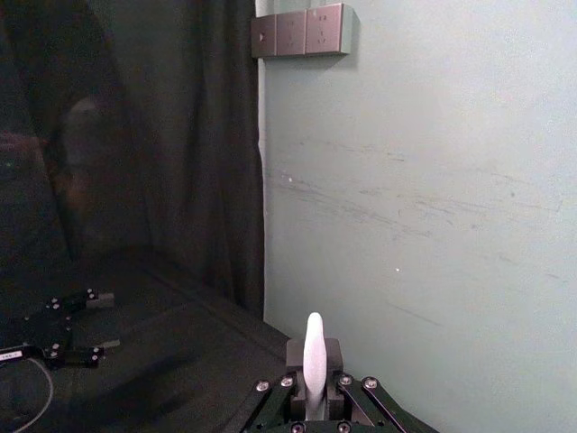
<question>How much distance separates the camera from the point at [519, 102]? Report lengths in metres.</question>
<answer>about 0.539 m</answer>
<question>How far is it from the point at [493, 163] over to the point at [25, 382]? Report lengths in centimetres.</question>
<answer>about 77.6 cm</answer>
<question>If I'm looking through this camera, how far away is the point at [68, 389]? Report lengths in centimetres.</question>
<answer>about 48.5 cm</answer>
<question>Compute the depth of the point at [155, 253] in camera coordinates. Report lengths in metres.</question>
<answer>about 0.831 m</answer>
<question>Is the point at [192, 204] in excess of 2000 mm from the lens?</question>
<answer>no</answer>
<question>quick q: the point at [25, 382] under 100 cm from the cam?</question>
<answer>yes</answer>
